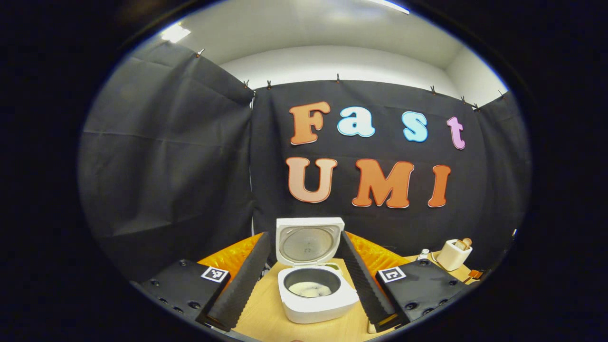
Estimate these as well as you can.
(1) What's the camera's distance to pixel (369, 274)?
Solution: 2.8 in
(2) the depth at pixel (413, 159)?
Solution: 28.3 in
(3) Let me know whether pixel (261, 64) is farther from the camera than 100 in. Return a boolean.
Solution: false
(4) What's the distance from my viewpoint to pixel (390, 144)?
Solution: 30.3 in
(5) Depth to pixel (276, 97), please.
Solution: 40.0 in
